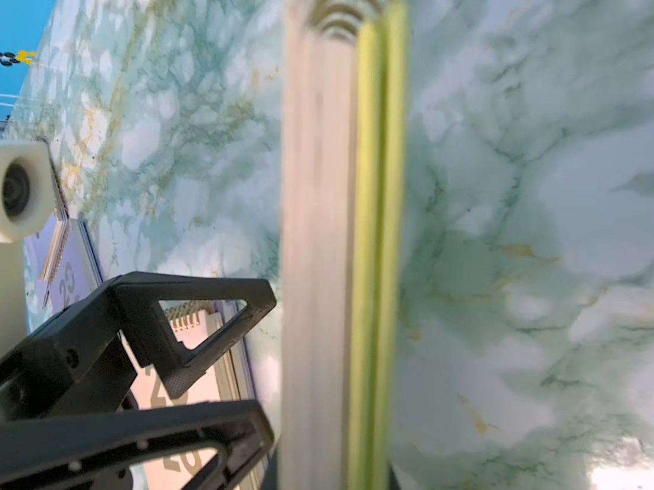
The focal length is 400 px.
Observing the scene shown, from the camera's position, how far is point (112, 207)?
377mm

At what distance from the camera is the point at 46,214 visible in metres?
0.138

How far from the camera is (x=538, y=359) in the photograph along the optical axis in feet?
0.497

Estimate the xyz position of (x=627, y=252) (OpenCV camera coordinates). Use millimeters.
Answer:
(96, 2, 130)

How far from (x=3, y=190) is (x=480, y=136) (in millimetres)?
171

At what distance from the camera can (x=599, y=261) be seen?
0.135 m

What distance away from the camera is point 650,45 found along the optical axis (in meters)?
0.120

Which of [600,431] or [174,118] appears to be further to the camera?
[174,118]

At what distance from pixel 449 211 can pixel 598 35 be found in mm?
74

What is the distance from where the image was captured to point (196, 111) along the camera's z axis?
10.79 inches

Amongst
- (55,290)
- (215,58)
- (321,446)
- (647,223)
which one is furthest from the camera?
(55,290)

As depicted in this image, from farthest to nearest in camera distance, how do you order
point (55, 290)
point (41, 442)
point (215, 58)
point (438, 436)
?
point (55, 290) → point (215, 58) → point (438, 436) → point (41, 442)

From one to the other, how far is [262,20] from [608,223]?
0.197m

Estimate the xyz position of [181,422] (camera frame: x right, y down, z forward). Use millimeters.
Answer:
(-40, 45, 111)

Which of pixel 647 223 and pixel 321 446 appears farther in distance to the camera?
pixel 647 223

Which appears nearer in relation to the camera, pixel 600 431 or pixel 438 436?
pixel 600 431

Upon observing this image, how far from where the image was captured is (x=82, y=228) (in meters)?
0.431

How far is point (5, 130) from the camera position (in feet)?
2.091

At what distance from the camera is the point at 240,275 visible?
10.20 inches

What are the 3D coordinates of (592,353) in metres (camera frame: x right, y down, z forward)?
(0.089, 0.034, 0.140)

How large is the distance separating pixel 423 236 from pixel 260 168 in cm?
11.1

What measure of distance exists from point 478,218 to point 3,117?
0.841 metres

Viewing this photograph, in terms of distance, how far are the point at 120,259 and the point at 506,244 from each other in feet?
1.138
